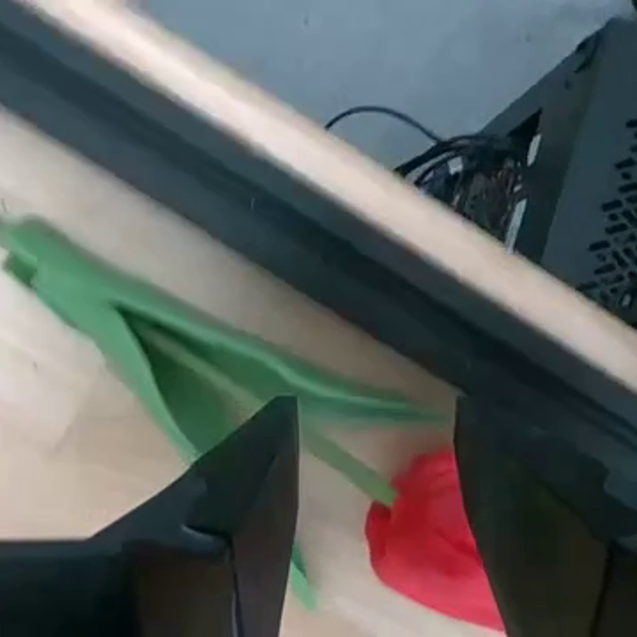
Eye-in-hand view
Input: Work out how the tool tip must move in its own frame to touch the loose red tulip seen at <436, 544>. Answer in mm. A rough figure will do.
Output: Move the gripper 13 millimetres to the right, 28 millimetres down and 2 millimetres back.
